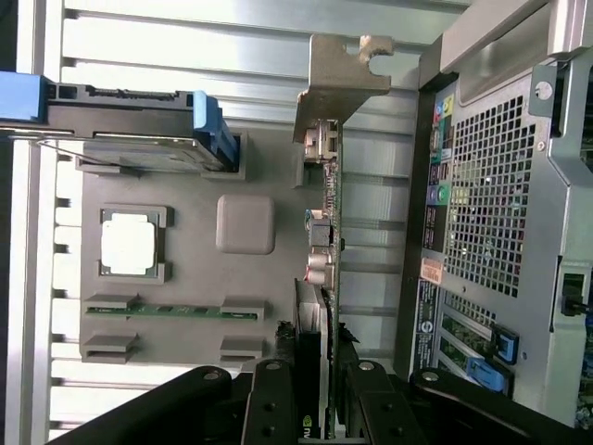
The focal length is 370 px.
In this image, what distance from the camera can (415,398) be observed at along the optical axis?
0.099 m

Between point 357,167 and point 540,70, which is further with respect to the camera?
point 357,167

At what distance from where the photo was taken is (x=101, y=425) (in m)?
0.077

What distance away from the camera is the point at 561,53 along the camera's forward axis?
17.0 cm

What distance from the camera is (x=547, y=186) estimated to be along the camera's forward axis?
0.175 metres

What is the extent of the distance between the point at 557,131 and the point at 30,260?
39.2 cm

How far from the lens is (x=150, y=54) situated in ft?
1.026

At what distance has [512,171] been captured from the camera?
0.204 m

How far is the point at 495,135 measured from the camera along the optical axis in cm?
22.1

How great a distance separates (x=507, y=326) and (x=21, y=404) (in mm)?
393

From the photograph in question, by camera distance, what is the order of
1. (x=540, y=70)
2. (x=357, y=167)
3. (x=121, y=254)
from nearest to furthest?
1. (x=540, y=70)
2. (x=121, y=254)
3. (x=357, y=167)

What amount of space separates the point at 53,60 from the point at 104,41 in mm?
45

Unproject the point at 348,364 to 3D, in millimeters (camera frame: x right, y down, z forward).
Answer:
(16, 42, 110)

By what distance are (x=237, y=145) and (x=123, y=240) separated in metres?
0.123

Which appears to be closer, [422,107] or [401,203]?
[422,107]

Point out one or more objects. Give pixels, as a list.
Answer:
- upright gpu [331,212]

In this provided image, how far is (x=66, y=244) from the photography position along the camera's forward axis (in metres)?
0.316

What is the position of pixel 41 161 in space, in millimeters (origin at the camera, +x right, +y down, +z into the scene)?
(-218, -56, 310)
